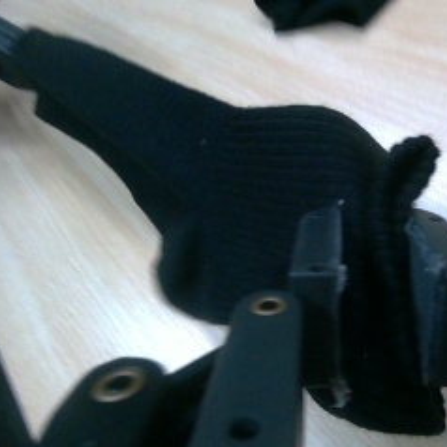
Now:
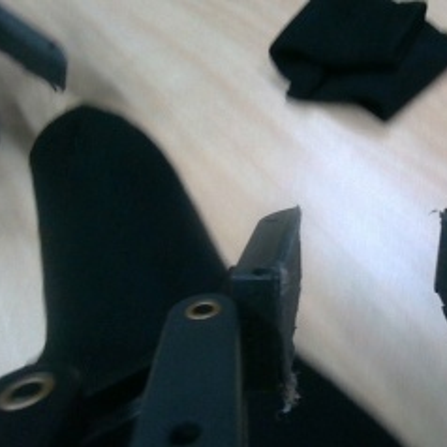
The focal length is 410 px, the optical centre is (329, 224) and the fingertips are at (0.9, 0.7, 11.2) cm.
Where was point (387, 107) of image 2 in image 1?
[361, 13]
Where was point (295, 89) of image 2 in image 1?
[280, 22]
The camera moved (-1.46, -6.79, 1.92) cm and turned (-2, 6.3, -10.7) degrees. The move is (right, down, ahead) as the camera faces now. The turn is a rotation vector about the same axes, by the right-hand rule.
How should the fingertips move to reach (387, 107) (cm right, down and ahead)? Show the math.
Match in image 1: (361, 13)
Lens distortion: small
Without the rotation = (361, 13) rotated by (2, -6.3, 10.7) degrees = (357, 2)
Disparity in y = 2 − 107 = -105 px
Pixels from centre = 2 − 224 = -222 px
Depth = (focal length × move down − pixels from centre × move ahead) / disparity = (410 × (-6.79) − (-222) × 1.92) / (-105) = (-2783.9 − (-426.24)) / (-105) = -2357.66 / (-105) = 22.5 cm
Right of the camera = (x − centre x) × depth / focal length = (387 − 329) × 22.5 / 410 = 3.2 cm
Down from the camera = (y − centre y) × depth / focal length = (107 − 224) × 22.5 / 410 = -6.4 cm
Offset = (right, down, depth) − fingertips = (3.2, -6.4, 22.5) − (0.9, 0.7, 11.2) = (2.3, -7.1, 11.3) cm
Is that point where the fingertips would close? no
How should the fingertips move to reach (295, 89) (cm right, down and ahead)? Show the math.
Match in image 1: (280, 22)
Lens distortion: small
Without the rotation = (280, 22) rotated by (2, -6.3, 10.7) degrees = (274, -9)
Disparity in y = -9 − 89 = -98 px
Pixels from centre = -9 − 224 = -233 px
Depth = (focal length × move down − pixels from centre × move ahead) / disparity = (410 × (-6.79) − (-233) × 1.92) / (-98) = (-2783.9 − (-447.36)) / (-98) = -2336.54 / (-98) = 23.8 cm
Right of the camera = (x − centre x) × depth / focal length = (295 − 329) × 23.8 / 410 = -2.0 cm
Down from the camera = (y − centre y) × depth / focal length = (89 − 224) × 23.8 / 410 = -7.8 cm
Offset = (right, down, depth) − fingertips = (-2.0, -7.8, 23.8) − (0.9, 0.7, 11.2) = (-2.9, -8.5, 12.6) cm
Is that point where the fingertips would close? no
